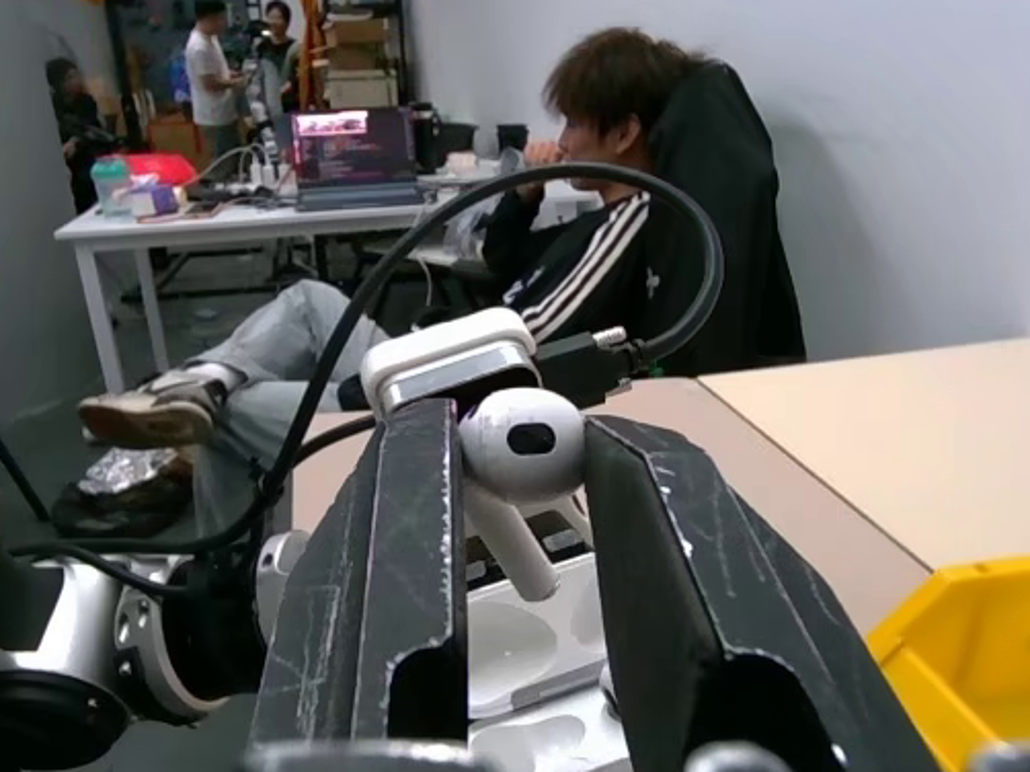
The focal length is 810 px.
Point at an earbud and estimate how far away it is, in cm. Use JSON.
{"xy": [522, 440], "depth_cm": 10.3}
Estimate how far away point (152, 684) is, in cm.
31.1
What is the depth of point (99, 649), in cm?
31.0
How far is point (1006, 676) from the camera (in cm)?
37.3
